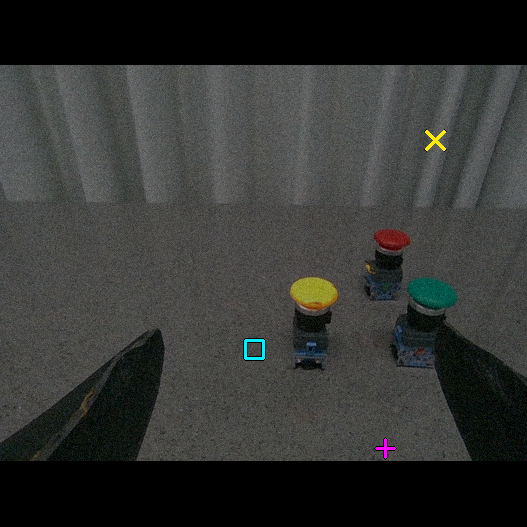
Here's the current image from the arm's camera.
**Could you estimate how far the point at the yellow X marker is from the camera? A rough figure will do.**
0.61 meters.

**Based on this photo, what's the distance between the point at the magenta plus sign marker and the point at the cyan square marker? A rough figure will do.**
0.14 meters.

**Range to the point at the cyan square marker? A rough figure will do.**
0.32 meters.

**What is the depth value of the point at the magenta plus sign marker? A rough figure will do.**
0.23 meters.

